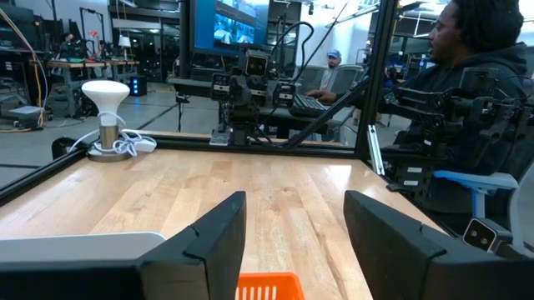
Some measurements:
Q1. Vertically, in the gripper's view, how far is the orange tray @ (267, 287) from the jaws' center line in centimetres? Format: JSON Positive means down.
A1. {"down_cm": 16.6}

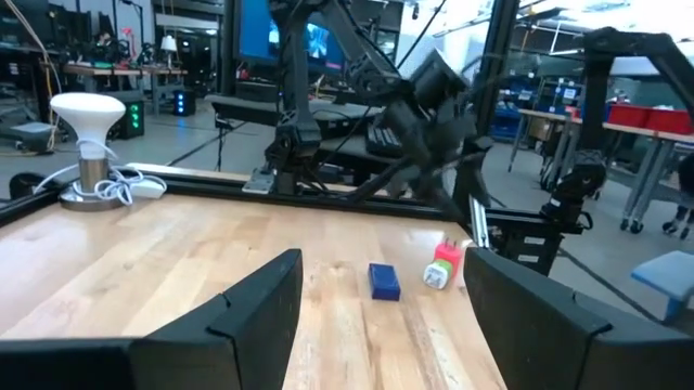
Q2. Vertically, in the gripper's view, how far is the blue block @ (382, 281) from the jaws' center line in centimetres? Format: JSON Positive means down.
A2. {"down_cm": 19.3}

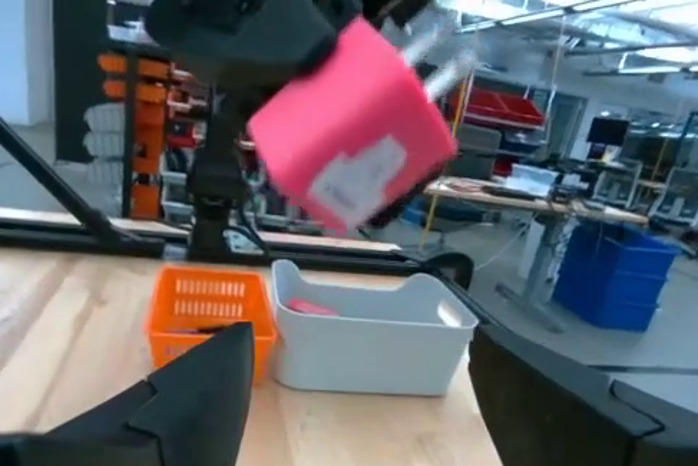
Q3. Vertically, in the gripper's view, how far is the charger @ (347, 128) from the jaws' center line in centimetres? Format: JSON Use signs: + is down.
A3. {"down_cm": -4.5}

